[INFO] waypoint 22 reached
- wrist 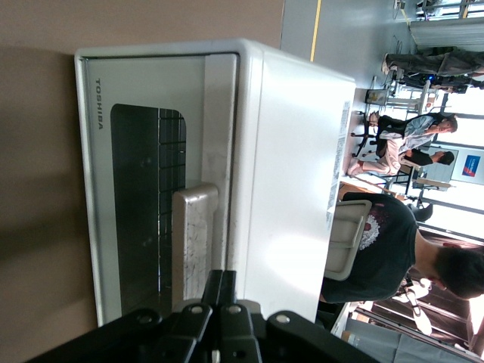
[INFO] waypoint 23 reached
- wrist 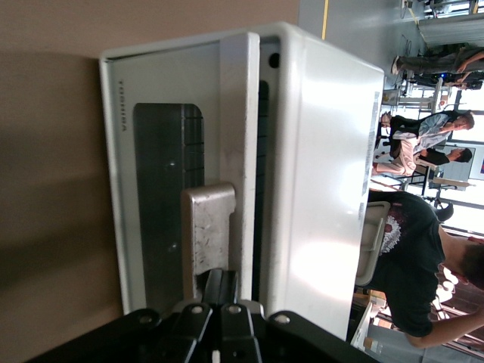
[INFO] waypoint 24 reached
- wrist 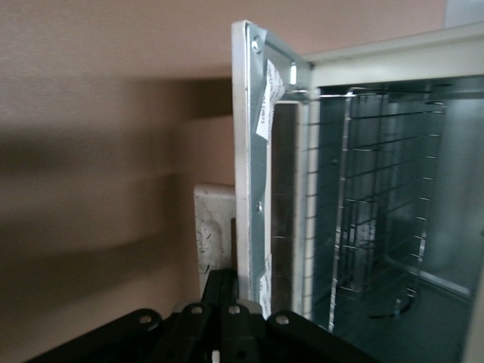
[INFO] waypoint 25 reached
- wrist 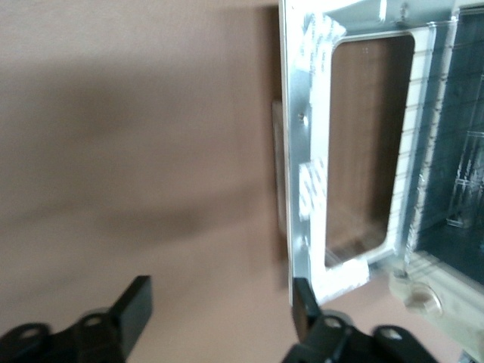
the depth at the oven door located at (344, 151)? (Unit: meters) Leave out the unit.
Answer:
0.308
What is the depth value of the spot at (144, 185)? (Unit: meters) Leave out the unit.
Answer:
0.225
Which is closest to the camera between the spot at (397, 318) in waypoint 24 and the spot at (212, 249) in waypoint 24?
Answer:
spot at (212, 249) in waypoint 24
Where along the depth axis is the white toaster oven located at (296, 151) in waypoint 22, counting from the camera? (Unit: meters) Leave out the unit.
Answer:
0.219
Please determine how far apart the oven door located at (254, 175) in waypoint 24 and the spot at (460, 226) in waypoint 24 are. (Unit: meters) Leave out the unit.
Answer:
0.391
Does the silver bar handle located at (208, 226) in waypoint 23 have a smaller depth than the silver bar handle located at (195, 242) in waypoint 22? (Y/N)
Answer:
Y
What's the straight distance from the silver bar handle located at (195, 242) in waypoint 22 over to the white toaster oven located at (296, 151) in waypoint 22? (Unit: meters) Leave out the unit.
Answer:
0.102
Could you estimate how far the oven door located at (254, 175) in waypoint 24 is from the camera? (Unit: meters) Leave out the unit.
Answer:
0.141
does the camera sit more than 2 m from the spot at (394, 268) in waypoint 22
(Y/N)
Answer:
N
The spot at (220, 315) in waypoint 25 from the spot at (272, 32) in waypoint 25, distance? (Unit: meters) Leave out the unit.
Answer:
0.277
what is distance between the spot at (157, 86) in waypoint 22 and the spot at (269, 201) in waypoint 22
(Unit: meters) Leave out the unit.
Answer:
0.108
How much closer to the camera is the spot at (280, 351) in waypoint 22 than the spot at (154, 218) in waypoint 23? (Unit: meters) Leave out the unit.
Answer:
0.160
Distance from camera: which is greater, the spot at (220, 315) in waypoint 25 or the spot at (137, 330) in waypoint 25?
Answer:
spot at (220, 315) in waypoint 25
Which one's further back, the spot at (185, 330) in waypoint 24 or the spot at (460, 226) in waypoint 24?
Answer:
spot at (460, 226) in waypoint 24
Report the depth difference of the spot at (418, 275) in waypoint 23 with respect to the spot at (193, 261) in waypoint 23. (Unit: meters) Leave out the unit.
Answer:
0.916
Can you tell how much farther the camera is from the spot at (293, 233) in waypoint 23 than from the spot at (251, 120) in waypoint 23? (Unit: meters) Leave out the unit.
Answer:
0.033
